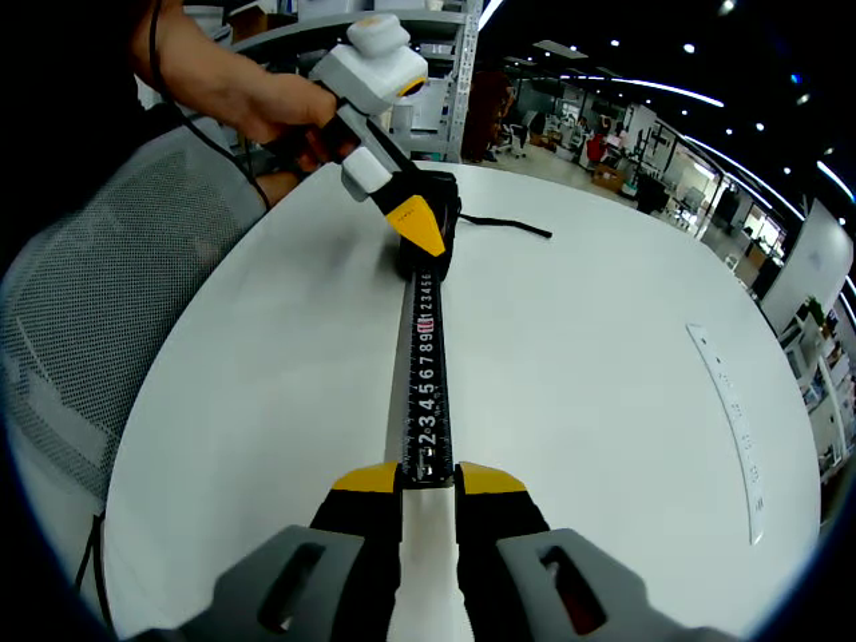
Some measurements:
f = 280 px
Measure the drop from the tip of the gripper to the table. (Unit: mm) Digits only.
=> 21
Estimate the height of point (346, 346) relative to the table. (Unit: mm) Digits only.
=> 0
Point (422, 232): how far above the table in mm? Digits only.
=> 53
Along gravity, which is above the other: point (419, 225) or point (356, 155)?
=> point (356, 155)
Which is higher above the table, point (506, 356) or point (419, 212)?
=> point (419, 212)
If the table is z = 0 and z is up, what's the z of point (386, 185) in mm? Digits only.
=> 85
